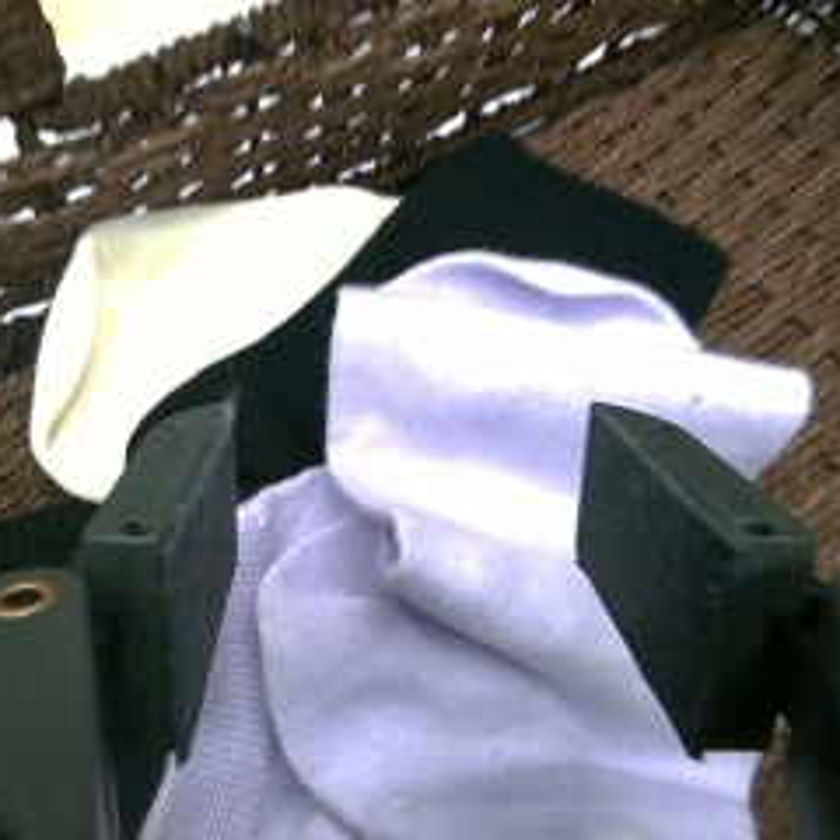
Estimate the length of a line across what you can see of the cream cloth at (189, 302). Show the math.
Physical size ~ 4.2 cm
Edges: (112, 221), (235, 350)
Apparent size = sqrt((235 - 112)**2 + (350 - 221)**2) = 178 px
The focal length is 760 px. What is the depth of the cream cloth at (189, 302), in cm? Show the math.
Depth = focal length * physical size / apparent size = 760 * 4.2 / 178 = 17.9 cm
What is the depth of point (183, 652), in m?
0.077
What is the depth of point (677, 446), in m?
0.087
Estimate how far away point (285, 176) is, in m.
0.191
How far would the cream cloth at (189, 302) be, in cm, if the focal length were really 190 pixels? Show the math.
Depth = focal length * physical size / apparent size = 190 * 4.2 / 178 = 4.5 cm
